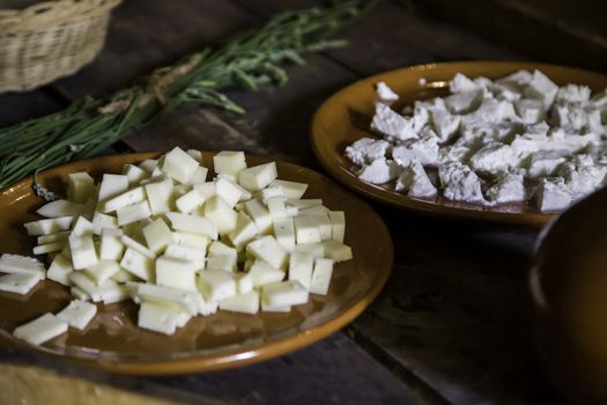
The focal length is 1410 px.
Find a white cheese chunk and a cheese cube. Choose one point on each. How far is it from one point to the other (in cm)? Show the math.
White cheese chunk: pixel (41, 329), depth ≈ 67.7 cm
Cheese cube: pixel (169, 296), depth ≈ 68.2 cm
Difference in the image plane ≈ 6.3 cm
Depth difference = 68.2 - 67.7 = 0.5 cm
Distance = √(difference in the image plane² + depth difference²) = √(6.3² + 0.5²) = 6.3 cm
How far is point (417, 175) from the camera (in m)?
0.78
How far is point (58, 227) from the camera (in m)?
0.75
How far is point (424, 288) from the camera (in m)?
0.73
